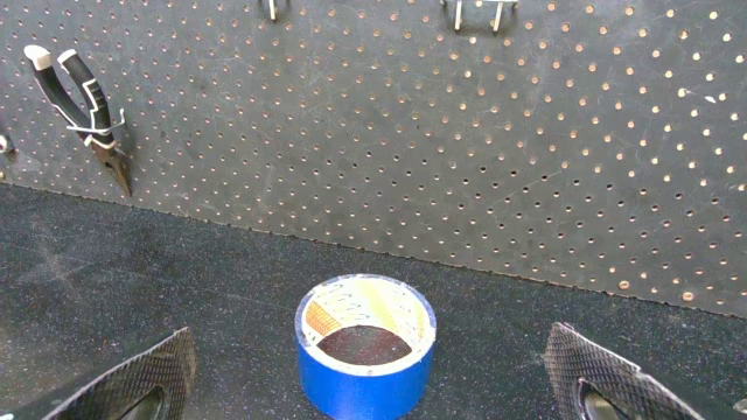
Estimate the sideways and vertical offset of the blue tape roll at 364,349 from the gripper's line of sight.
(A) 8 mm left; 155 mm up
(B) 8 mm left; 155 mm down
B
Along the gripper's pointing direction, how far is the fingertip plane from the blue tape roll at 364,349?
(A) 71 mm
(B) 250 mm
(C) 134 mm
(D) 469 mm
C
